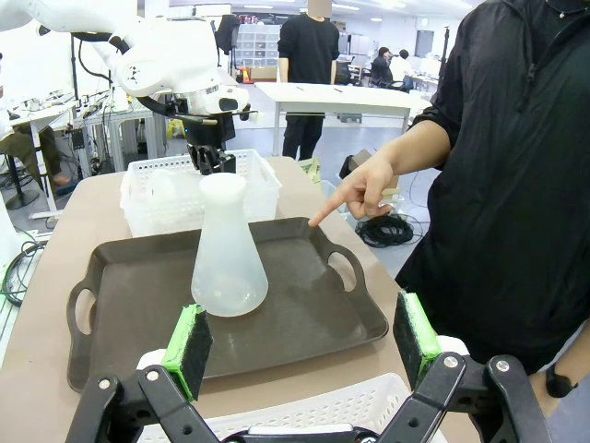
Please tell me the depth of the flask at 225,254 as seen from the camera. Measure in centimeters. Roughly is fine. Just the number. 43
Please tell me the depth of the tray at 129,313 as seen from the camera. Measure in centimeters. Roughly is fine. Just the number. 46
Please tell me the depth of point 484,49 as seen from the camera. Measure in centimeters. Roughly is fine. Just the number. 38
Please tell me the depth of point 114,314 as seen from the camera. Measure in centimeters. Roughly is fine. Just the number. 46
Please tell me the depth of point 484,187 as seen from the camera. Measure in centimeters. Roughly is fine. Just the number. 41
